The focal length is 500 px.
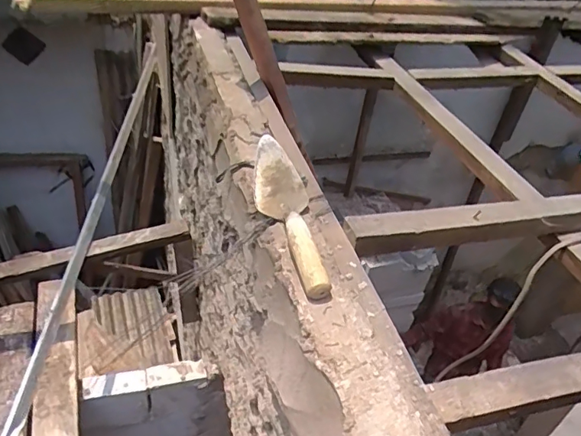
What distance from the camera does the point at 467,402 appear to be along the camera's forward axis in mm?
644

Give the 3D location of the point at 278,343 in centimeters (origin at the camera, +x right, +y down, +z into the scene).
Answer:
(-1.7, 17.7, 71.2)

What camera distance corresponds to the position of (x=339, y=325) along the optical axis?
0.647m

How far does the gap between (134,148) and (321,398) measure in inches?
94.76

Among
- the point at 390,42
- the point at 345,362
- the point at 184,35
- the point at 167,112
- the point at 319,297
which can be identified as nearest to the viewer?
the point at 345,362

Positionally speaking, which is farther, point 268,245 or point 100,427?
point 100,427

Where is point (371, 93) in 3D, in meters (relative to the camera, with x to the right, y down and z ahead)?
(0.382, -0.582, 2.362)

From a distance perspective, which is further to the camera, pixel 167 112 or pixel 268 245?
pixel 167 112

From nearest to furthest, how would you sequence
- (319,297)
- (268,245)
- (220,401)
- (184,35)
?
(319,297) < (268,245) < (184,35) < (220,401)

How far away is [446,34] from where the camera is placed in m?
1.617

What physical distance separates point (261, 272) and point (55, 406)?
1.051 metres

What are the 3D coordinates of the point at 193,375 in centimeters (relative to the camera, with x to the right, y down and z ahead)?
(-32.0, 52.3, 166.8)

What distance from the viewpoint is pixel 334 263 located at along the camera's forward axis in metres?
0.758

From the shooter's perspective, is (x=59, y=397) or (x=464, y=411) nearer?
(x=464, y=411)

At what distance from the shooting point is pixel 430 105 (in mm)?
1511

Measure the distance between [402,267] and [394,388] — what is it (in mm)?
2141

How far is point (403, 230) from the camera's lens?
0.841m

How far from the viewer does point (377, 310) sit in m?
0.725

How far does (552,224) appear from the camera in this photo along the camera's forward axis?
0.938 m

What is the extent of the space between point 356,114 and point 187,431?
5.460 feet

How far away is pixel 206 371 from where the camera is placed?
5.500 feet

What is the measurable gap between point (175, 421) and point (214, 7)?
4.534 ft

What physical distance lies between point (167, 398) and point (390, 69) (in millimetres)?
1284
